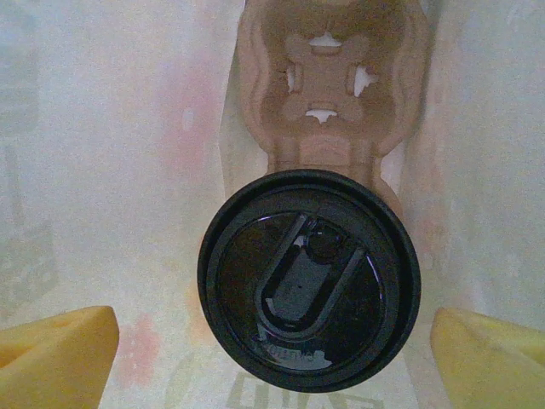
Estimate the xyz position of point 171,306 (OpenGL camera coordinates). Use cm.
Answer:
(-8.9, -9.1, -29.8)

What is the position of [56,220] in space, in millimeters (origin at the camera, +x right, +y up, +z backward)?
(-176, -13, -272)

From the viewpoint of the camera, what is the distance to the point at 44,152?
25.4cm

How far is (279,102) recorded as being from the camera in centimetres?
21.3

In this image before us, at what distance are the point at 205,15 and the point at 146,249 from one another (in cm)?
18.7

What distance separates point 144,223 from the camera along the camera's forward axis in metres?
0.28

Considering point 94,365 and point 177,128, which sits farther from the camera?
point 177,128

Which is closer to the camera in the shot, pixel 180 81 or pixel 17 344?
pixel 17 344

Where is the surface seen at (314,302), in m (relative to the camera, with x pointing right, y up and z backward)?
(0.018, -0.039, -0.134)

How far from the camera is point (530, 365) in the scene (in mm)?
63

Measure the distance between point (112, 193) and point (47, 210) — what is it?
0.06 metres

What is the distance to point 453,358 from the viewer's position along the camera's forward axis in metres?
0.09

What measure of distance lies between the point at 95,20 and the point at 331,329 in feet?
0.81

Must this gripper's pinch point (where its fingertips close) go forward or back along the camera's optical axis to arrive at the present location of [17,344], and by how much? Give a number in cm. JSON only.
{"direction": "back", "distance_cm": 2.2}

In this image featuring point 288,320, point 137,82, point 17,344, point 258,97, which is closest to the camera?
point 17,344

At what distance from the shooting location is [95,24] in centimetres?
22.7

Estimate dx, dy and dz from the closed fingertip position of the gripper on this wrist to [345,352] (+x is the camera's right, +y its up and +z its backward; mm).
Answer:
(30, -28, -45)

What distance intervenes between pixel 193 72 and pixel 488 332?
23.2 cm

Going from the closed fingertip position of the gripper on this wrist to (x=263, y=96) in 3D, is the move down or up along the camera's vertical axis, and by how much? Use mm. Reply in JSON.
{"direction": "up", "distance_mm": 99}

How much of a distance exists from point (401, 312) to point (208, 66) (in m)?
0.20

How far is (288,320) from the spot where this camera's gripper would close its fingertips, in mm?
45

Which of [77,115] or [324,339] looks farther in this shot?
[77,115]

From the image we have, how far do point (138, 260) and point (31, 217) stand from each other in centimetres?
9.1

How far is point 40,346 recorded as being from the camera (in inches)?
2.71

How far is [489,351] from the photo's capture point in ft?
0.23

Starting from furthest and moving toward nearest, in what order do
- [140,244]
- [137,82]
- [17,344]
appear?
[140,244], [137,82], [17,344]

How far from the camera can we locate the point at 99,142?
0.25m
